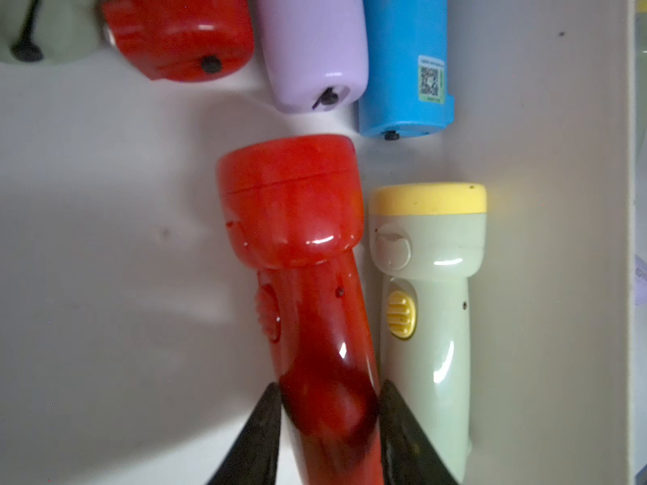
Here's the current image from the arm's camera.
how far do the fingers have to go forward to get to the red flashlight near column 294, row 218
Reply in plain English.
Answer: About 0.5 centimeters, forward only.
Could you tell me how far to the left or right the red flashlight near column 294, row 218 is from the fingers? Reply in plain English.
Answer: Looks like 0.9 centimeters left.
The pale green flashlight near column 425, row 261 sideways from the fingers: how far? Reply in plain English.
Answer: 3.4 centimeters right, more or less.
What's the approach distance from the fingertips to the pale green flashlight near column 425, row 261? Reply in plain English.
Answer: Approximately 2.0 centimeters.
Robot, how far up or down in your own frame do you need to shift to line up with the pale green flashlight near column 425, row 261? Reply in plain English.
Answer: Shift 3.8 centimeters up to line up.
